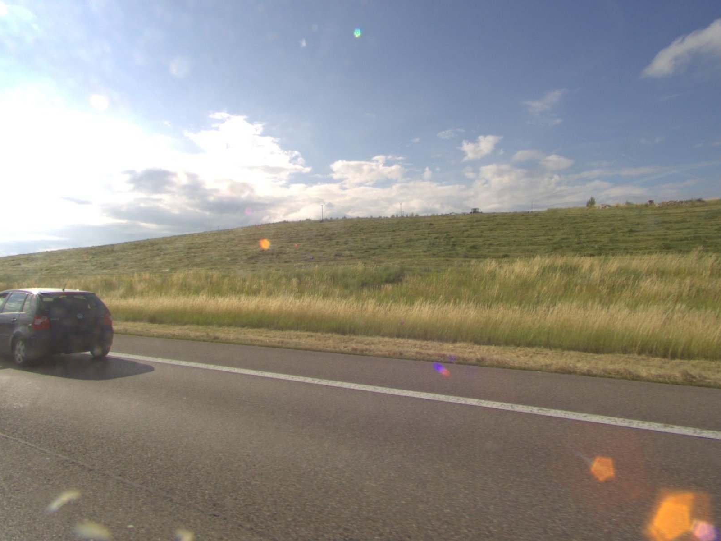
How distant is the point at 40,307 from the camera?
25.8 ft

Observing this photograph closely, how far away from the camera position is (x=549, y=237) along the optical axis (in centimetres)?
4435

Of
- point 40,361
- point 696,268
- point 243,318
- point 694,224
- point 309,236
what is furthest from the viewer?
point 309,236

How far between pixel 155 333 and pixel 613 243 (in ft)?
121

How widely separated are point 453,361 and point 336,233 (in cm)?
6068

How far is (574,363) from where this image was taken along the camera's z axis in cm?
900

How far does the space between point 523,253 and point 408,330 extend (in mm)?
28198

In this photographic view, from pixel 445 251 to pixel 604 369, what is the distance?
34065 mm

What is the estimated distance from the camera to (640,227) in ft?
148

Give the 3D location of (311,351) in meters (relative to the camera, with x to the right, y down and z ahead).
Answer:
(-1.18, 1.85, 10.43)

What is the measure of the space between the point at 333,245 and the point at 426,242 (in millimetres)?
12344

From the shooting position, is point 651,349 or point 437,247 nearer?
point 651,349

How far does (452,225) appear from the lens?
64445 millimetres

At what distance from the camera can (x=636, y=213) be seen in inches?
2371

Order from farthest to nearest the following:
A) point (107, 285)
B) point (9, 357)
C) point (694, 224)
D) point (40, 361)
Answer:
point (694, 224) > point (107, 285) > point (9, 357) > point (40, 361)

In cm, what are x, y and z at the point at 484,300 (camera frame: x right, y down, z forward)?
(561, 130, 2035)

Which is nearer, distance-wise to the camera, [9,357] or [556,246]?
[9,357]

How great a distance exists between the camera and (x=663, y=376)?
24.1 ft

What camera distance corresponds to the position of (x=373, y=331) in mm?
13446

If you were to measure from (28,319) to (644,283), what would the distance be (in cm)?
2232

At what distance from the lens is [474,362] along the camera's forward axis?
881cm

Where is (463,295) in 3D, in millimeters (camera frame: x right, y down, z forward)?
(4799, 1138, 20863)

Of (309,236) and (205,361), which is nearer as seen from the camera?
(205,361)
